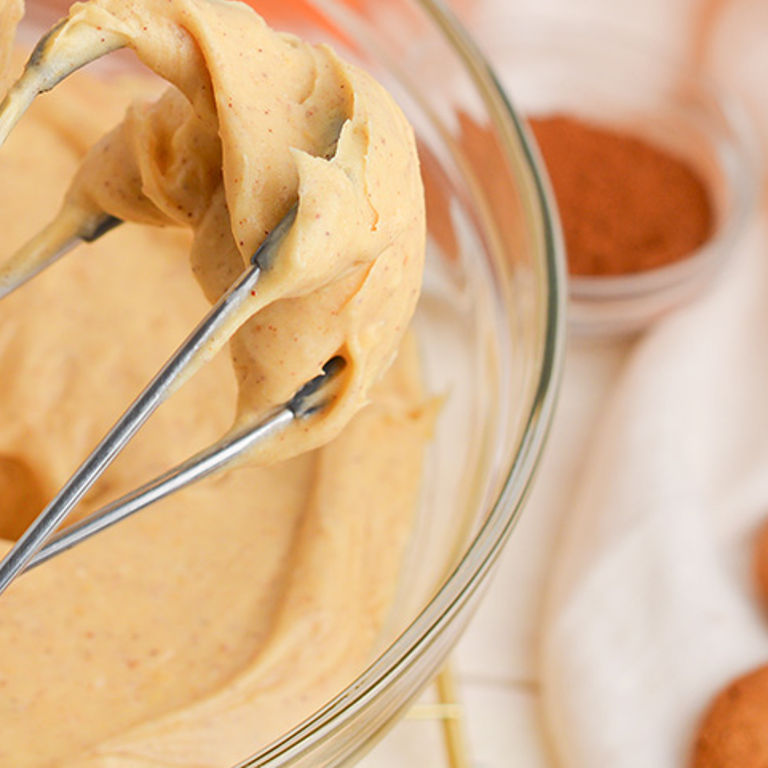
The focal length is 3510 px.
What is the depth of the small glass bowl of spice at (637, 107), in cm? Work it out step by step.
Edge pixels: (525, 20), (619, 336)
Physical size ~ 4.7 cm
Apparent size = sqrt((619 - 525)**2 + (336 - 20)**2) = 330 px
Distance from the camera = focal length * physical size / apparent size = 3510 * 4.7 / 330 = 50.0 cm
